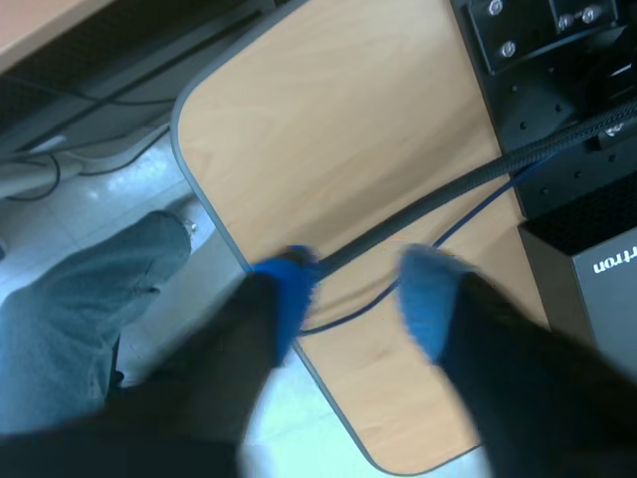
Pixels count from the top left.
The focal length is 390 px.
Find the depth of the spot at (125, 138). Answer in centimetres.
Approximately 98.1 centimetres.
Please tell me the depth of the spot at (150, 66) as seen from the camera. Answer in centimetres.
About 48.4 centimetres.
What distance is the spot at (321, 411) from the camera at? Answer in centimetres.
I'd estimate 126.7 centimetres.
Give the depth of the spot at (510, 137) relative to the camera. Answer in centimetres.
Maybe 31.6 centimetres.
